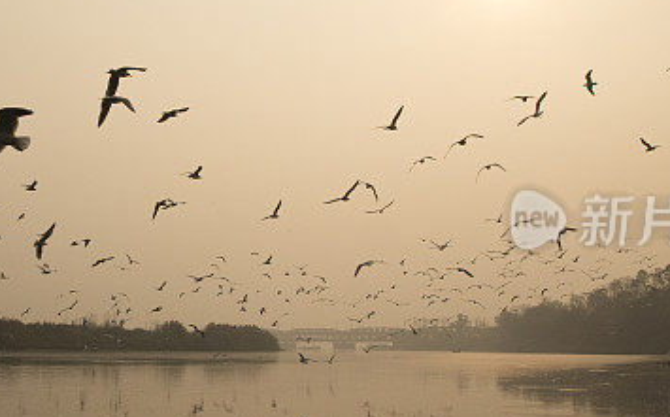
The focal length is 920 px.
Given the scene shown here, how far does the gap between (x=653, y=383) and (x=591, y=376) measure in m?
12.8

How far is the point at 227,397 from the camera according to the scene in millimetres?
46047

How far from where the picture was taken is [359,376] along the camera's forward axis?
74349 millimetres

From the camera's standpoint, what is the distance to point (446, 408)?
139 ft

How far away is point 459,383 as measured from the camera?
6433cm

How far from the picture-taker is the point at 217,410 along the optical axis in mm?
38095

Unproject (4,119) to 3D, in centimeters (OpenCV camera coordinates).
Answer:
(-406, -110, 1089)

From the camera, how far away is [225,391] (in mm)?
50250

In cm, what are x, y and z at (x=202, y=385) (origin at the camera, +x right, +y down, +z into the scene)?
(-792, 1063, 5451)

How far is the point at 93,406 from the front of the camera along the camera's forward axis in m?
37.0

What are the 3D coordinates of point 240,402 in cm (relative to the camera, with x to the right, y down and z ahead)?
(-445, 909, 4283)

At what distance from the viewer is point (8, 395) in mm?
40377

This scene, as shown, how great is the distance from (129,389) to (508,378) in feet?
114

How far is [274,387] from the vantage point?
5601 centimetres

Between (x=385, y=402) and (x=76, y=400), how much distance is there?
14944 mm
